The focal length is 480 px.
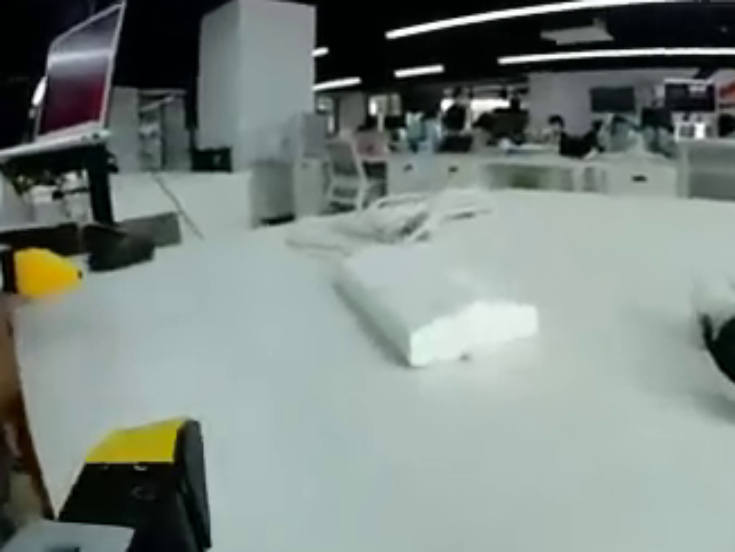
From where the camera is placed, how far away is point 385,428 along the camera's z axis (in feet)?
0.768

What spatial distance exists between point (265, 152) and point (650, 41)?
4418mm

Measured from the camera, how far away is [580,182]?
2498 millimetres

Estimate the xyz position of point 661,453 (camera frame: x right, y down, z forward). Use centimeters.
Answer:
(12.9, 8.7, 17.9)

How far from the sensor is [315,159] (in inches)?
153.44

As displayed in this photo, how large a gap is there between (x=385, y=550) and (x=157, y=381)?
0.633 ft

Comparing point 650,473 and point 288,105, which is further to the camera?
point 288,105

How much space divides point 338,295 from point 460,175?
2.597 meters

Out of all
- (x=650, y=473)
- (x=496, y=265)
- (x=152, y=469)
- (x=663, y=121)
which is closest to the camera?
(x=152, y=469)

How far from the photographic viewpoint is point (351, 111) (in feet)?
17.417

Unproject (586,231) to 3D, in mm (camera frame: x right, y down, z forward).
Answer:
(325, -63, 656)

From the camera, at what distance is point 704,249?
0.487 metres

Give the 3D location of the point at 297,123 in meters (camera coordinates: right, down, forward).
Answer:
(-0.678, -1.358, 4.180)

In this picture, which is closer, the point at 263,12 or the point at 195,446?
the point at 195,446

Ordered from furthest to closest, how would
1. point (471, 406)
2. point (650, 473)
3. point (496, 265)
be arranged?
point (496, 265) > point (471, 406) > point (650, 473)

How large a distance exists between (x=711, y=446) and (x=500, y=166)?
278.1 centimetres

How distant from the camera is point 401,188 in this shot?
3.185 m

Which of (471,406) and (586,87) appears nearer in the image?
(471,406)

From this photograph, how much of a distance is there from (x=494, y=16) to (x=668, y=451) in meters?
5.229

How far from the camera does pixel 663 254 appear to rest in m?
0.496

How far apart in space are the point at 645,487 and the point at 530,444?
0.060 metres

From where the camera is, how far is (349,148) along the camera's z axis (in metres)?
3.530

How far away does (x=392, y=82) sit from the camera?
5151mm
